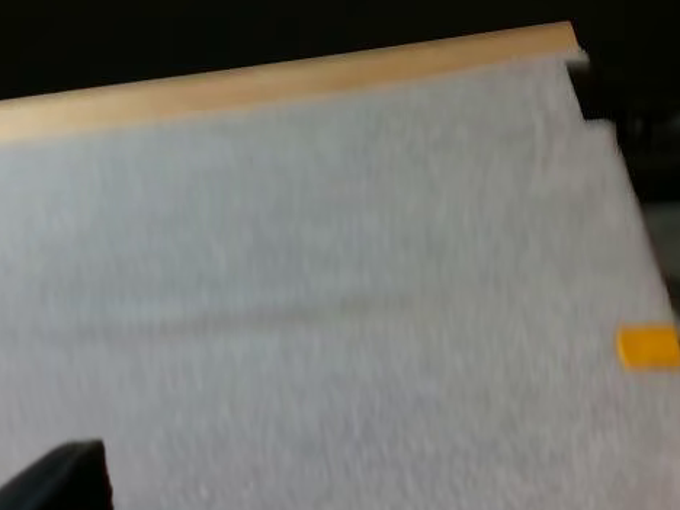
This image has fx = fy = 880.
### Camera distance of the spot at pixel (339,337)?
56.4 cm

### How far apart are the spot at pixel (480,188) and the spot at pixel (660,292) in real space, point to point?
15.0 cm

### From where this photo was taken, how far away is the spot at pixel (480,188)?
63.8 cm

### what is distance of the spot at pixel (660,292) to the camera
55.1 cm

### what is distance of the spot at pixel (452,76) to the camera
73.2 cm

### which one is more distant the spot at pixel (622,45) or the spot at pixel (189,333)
the spot at pixel (622,45)

